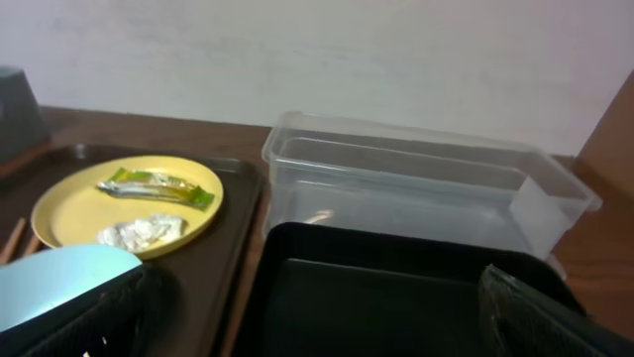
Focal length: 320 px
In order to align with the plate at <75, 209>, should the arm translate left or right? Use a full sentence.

In this image, the plate at <75, 209> sits on the gripper's left.

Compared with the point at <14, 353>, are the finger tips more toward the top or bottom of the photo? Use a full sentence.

The finger tips are closer to the top edge than the point at <14, 353>.

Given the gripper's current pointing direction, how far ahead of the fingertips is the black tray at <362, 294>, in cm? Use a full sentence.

Looking down the gripper's axis, the fingertips are behind the black tray at <362, 294> by 15cm.

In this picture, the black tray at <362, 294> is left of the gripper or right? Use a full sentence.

Horizontally, the black tray at <362, 294> is offset from the gripper to the right.

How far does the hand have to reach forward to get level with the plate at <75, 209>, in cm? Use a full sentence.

Counting only the direction the gripper points, the plate at <75, 209> is ahead of the jaw tips by 22cm.

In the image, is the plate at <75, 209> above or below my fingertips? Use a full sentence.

In the image, the plate at <75, 209> is above the fingertips.

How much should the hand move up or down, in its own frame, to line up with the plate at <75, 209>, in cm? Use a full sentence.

The TCP, moving up or down in the gripper's own frame to center on the plate at <75, 209>, needs to go 10cm down.

